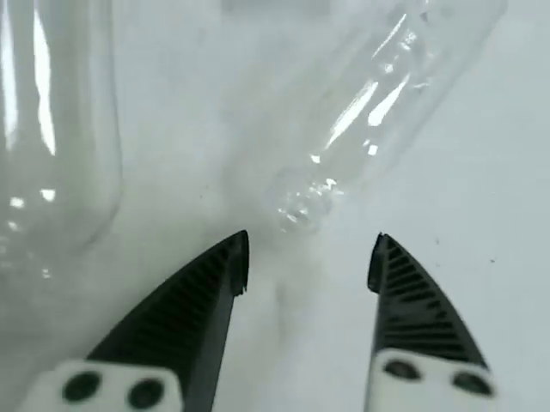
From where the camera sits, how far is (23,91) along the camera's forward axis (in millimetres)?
125

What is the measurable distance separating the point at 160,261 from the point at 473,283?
138 mm

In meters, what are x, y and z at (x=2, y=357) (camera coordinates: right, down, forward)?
(-0.085, 0.046, 0.116)

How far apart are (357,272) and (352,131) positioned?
6.0 centimetres

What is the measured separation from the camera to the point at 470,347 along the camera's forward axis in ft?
0.28

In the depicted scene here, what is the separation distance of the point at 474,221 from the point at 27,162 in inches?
7.16

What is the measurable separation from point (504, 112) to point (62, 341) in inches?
8.51

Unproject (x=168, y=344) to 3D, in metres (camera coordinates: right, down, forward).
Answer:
(-0.026, 0.032, 0.089)

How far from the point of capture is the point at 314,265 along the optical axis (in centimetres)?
15.6

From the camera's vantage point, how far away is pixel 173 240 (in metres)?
0.14

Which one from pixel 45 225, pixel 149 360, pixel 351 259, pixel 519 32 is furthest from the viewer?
pixel 519 32

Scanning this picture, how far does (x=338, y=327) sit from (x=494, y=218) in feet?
0.31

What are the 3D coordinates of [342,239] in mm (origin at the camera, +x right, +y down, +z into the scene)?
(24, 14, 161)

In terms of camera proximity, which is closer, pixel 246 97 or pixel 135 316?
pixel 135 316

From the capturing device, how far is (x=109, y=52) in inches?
5.40

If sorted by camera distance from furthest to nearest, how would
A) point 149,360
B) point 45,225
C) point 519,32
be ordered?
1. point 519,32
2. point 45,225
3. point 149,360

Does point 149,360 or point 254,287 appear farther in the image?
point 254,287

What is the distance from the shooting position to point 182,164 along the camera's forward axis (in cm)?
14.2

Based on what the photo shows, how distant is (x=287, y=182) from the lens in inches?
6.09

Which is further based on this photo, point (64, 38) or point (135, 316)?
point (64, 38)

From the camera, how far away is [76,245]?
12.8cm

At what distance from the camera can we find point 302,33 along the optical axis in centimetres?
16.5
